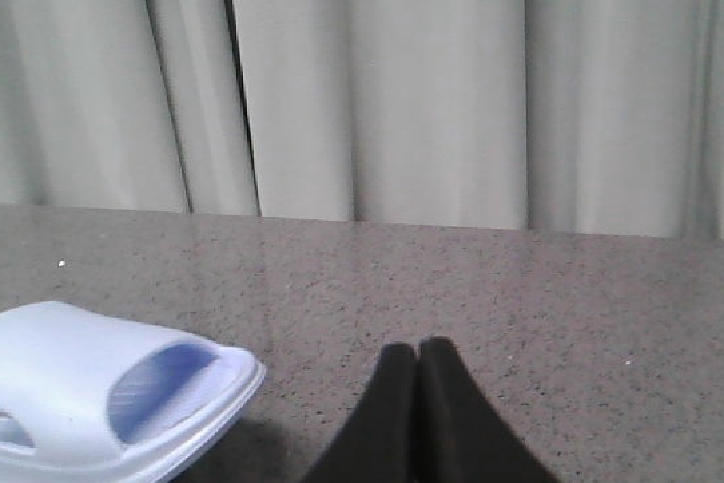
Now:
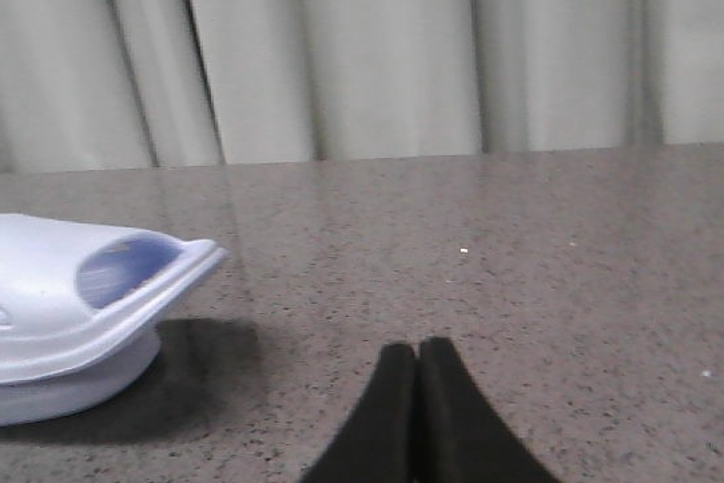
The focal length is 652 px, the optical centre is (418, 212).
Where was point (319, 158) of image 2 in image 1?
[358, 218]
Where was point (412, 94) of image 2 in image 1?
[459, 163]
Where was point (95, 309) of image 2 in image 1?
[125, 445]
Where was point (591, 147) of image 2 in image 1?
[642, 234]
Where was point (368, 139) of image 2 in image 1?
[408, 203]
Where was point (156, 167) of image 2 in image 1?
[191, 213]
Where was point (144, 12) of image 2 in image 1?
[194, 59]
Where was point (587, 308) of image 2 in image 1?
[646, 450]
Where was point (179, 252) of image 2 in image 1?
[216, 359]
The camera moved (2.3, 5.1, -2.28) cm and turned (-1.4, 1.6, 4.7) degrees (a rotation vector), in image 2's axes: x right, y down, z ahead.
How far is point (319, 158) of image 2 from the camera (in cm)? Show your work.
In image 1: (358, 218)
Lens distortion: small
Corrected for the turn = (358, 218) rotated by (1.4, -1.6, -4.7) degrees = (340, 208)
Disparity in y = 208 - 158 = 50 px
Pixels from centre = 208 - 212 = -4 px
Depth = (focal length · move down - pixels from centre · move ahead) / disparity = (652 · 5.1 - (-4) · (-2.28)) / 50 = (3325.2 - 9.12) / 50 = 3316.08 / 50 = 66.3 cm
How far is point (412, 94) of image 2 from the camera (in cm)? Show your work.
In image 1: (459, 163)
Lens distortion: small
Corrected for the turn = (459, 163) rotated by (1.4, -1.6, -4.7) degrees = (436, 145)
Disparity in y = 145 - 94 = 51 px
Pixels from centre = 145 - 212 = -67 px
Depth = (focal length · move down - pixels from centre · move ahead) / disparity = (652 · 5.1 - (-67) · (-2.28)) / 51 = (3325.2 - 152.76) / 51 = 3172.44 / 51 = 62.2 cm
